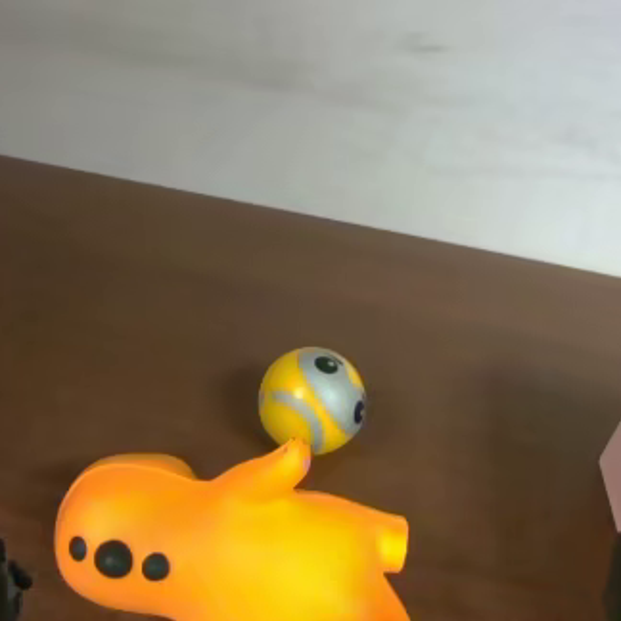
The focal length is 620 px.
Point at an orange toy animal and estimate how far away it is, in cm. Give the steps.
Location: (234, 554)
Edge pixels: (68, 581), (406, 554)
Span in pixels = √((406 − 68)² + (581 − 554)²) = 339 px
Actual span ≈ 12.4 cm
Depth = focal length × actual span / span in pixels = 620 × 12.4 / 339 = 22.7 cm
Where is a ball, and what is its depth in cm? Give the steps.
Location: (311, 391)
Edge pixels: (259, 400), (365, 400)
Span in pixels = 365 − 259 = 106 px
Actual span ≈ 5.4 cm
Depth = focal length × actual span / span in pixels = 620 × 5.4 / 106 = 31.6 cm
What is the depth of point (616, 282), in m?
0.578
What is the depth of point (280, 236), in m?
0.568
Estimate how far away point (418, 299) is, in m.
0.501
